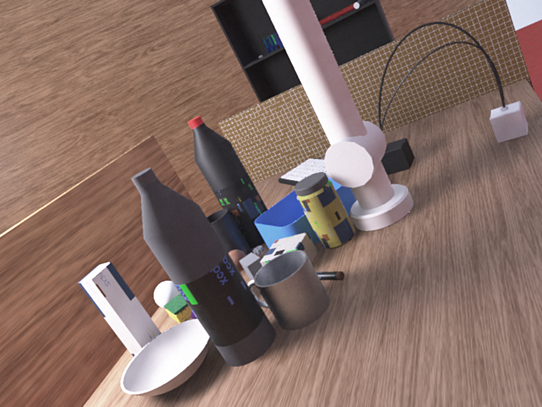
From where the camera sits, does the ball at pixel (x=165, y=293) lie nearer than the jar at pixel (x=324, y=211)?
No
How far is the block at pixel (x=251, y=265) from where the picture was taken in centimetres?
91.5 cm
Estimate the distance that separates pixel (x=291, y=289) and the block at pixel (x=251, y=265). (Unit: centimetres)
22.5 cm
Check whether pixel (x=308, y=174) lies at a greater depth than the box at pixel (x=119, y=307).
Yes
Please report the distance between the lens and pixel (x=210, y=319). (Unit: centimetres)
68.8 cm
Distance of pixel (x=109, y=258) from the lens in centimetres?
133.3 cm
